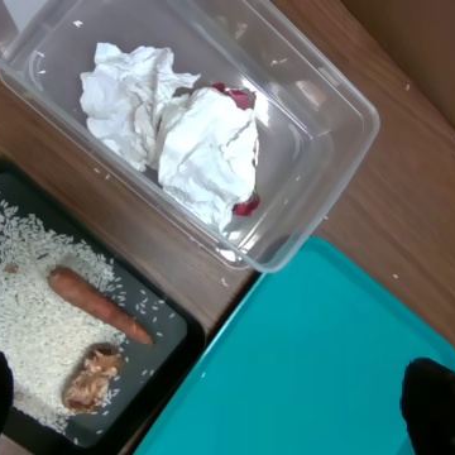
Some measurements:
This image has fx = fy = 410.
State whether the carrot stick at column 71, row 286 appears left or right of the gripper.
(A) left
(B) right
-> A
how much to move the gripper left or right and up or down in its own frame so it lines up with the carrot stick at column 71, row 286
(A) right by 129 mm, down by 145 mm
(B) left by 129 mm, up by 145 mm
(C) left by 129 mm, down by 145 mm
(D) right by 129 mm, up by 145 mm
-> C
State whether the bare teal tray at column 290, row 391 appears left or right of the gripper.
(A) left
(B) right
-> B
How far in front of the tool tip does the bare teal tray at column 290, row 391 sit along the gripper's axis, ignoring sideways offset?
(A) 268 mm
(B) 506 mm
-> A
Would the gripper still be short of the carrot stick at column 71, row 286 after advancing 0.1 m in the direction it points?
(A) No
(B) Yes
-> B
